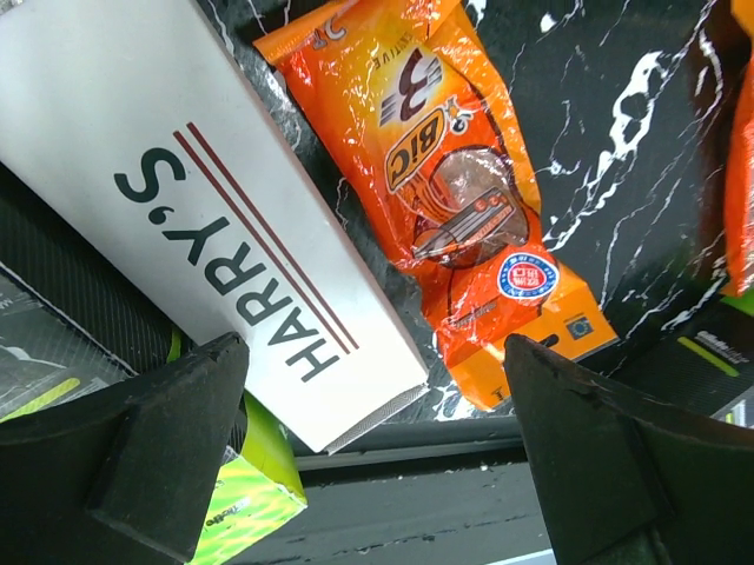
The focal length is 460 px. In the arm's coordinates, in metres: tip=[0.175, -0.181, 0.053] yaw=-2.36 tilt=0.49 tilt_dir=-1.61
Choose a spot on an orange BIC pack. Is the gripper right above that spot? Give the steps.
Orange BIC pack: pixel (458, 200)
Going straight down, the gripper lands at: (359, 323)
Error right in the picture ≈ 0.044 m
Error up in the picture ≈ 0.033 m
Picture right, in the arm's axes = (cos(yaw), sin(yaw)) = (cos(-2.36), sin(-2.36)) = (-0.710, -0.704)
Picture up, in the arm's axes = (-sin(yaw), cos(yaw)) = (0.704, -0.710)
Move = error right · picture right + error up · picture up = 0.044 · (-0.710, -0.704) + 0.033 · (0.704, -0.710) = (-0.008, -0.054) m
Target = tip + move = (0.175, -0.181) + (-0.008, -0.054) = (0.167, -0.235) m
Length of the move = √((-0.008)² + (-0.054)²) = 0.055 m
Lined up (within 0.02 m)? 0.055 ≥ 0.02, so no
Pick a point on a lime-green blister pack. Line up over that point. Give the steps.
Lime-green blister pack: pixel (255, 494)
Going straight down, the gripper lands at: (359, 323)
Error right in the picture ≈ -0.045 m
Error up in the picture ≈ -0.050 m
Picture right, in the arm's axes = (cos(yaw), sin(yaw)) = (cos(-2.36), sin(-2.36)) = (-0.710, -0.704)
Picture up, in the arm's axes = (-sin(yaw), cos(yaw)) = (0.704, -0.710)
Move = error right · picture right + error up · picture up = -0.045 · (-0.710, -0.704) + (-0.050) · (0.704, -0.710) = (-0.003, 0.067) m
Target = tip + move = (0.175, -0.181) + (-0.003, 0.067) = (0.172, -0.114) m
Length of the move = √((-0.003)² + 0.067²) = 0.067 m
Lined up to begin with (within 0.02 m)? 0.067 ≥ 0.02, so no
